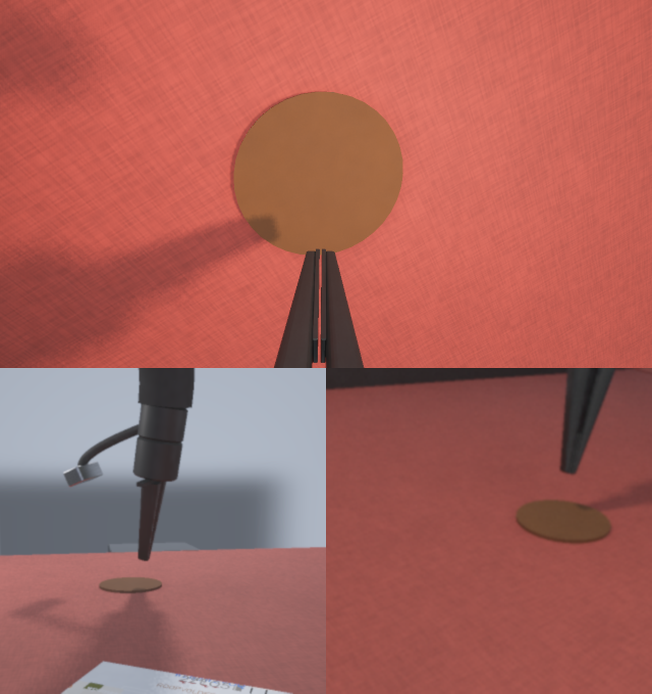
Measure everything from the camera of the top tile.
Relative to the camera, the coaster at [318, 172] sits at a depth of 16.8 centimetres.
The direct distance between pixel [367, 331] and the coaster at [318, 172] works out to 13.4 centimetres.
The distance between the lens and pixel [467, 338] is 24.7 centimetres.
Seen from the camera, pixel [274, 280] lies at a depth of 19.2 centimetres.
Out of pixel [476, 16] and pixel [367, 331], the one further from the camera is pixel [367, 331].
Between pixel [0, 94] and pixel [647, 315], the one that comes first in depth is pixel [0, 94].
